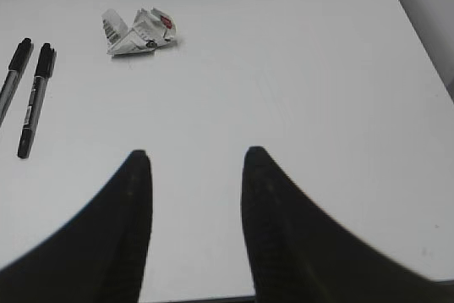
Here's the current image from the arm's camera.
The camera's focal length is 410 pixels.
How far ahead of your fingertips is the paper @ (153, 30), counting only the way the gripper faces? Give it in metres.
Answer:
0.327
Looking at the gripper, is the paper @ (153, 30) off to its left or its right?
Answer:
left
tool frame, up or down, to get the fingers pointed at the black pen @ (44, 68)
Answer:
down
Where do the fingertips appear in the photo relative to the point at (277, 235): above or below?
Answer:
above
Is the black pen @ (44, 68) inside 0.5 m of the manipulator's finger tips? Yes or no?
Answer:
yes
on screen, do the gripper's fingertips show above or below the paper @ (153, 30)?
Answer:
below
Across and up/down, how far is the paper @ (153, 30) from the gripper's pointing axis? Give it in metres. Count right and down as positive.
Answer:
[-0.042, 0.045]
